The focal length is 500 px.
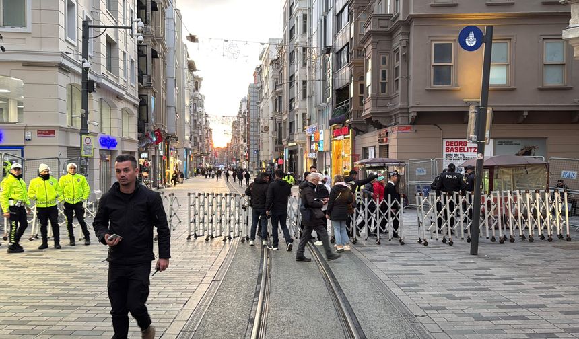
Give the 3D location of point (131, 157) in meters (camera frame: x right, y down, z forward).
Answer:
(-1.49, -0.12, 4.66)

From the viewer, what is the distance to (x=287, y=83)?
60.6 m

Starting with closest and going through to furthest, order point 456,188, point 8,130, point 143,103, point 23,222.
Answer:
point 23,222
point 456,188
point 8,130
point 143,103

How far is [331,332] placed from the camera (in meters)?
5.57

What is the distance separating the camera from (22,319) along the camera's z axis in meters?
5.89

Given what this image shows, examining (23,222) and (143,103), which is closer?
(23,222)

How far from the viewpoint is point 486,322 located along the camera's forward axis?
5863 mm

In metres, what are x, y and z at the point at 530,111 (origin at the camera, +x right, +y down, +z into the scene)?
(10.76, -2.60, 22.16)

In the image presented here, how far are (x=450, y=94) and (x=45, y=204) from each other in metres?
17.3

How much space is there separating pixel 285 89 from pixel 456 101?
42.6 meters

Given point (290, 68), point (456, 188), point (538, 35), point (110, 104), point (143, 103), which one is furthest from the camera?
point (290, 68)

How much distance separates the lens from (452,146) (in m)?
22.9

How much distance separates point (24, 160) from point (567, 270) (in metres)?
14.7

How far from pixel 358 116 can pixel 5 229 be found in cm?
2201

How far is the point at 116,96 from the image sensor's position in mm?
28078

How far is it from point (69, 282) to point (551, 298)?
718 cm

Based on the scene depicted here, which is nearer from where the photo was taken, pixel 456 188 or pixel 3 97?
pixel 456 188

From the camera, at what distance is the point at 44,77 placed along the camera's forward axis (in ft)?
59.4

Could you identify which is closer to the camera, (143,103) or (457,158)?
(457,158)

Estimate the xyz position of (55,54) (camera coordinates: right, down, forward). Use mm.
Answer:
(-8478, -4160, 17953)

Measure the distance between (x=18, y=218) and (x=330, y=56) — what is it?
31915 millimetres

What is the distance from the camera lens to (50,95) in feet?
59.8

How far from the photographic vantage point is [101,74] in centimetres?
2359
